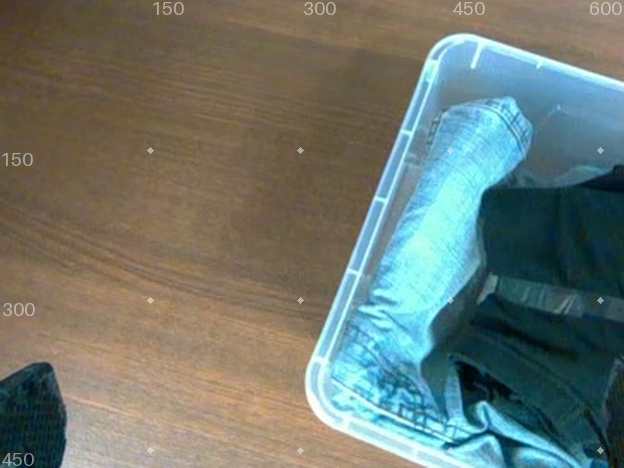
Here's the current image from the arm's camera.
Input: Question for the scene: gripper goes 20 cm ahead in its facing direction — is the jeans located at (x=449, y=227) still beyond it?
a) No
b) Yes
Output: b)
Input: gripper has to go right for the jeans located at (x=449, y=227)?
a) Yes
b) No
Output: a)
